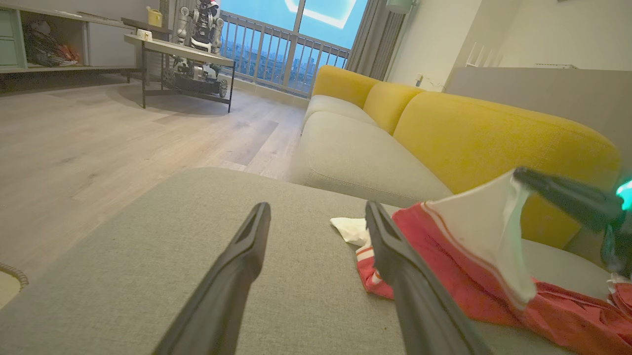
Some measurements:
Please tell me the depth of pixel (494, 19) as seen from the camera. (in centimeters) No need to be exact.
162 centimeters
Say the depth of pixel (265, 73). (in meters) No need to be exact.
3.83 meters
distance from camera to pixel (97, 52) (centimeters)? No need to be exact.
182 centimeters
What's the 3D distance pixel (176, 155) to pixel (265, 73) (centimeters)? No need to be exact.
304 centimeters
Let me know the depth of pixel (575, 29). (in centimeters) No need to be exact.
116 centimeters
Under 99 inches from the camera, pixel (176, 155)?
Yep
